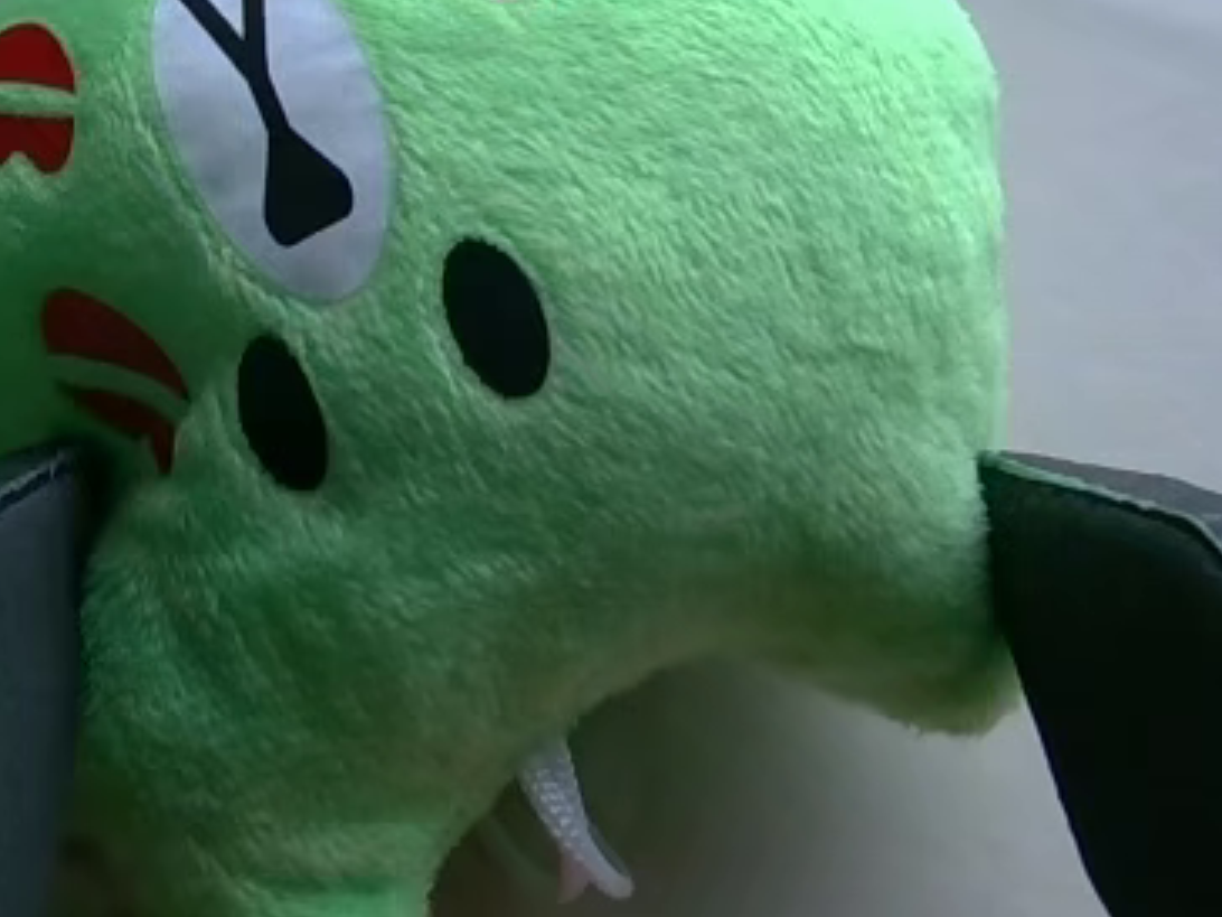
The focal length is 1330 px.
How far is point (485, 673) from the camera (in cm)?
8.8
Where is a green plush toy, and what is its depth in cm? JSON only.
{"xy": [451, 377], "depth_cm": 8.6}
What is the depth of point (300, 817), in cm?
9.0
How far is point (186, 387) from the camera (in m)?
0.093
